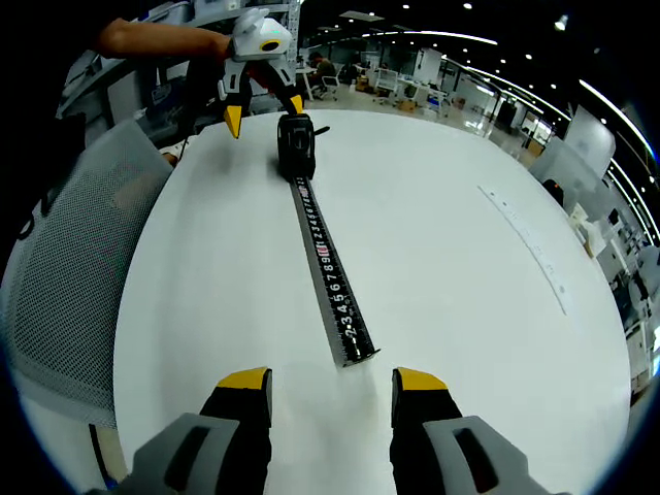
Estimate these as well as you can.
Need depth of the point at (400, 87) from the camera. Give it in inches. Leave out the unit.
128.1
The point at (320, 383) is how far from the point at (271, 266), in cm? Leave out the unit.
11.1
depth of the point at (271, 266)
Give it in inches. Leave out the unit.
7.8
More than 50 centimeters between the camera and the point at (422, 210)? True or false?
False.
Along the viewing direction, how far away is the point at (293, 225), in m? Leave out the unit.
0.231
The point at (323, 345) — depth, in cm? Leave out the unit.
15.9
